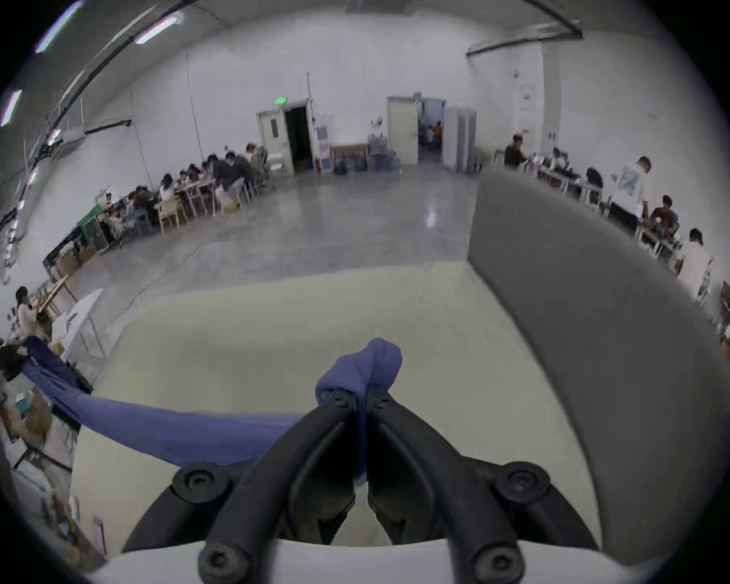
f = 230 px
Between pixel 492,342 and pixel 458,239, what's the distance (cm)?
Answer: Around 190.9cm.
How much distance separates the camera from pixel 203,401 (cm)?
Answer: Around 56.7cm.
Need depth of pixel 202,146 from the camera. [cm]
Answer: Around 470.6cm.
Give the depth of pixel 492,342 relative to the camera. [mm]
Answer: Around 696mm.
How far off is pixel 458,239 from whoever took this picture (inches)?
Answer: Around 92.4in.
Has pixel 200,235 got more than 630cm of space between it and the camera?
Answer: No.
